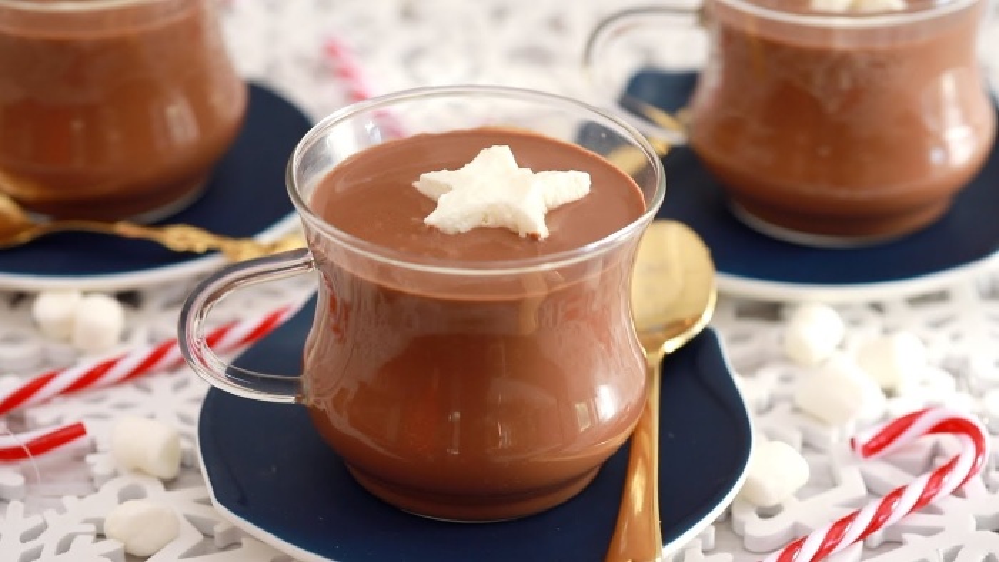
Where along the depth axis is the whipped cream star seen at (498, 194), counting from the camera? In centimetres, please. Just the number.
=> 43.5
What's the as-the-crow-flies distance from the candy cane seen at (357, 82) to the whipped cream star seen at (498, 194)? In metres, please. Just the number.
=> 0.234
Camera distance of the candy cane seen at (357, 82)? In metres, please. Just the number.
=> 0.660
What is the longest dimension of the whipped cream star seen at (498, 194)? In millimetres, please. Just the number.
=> 36
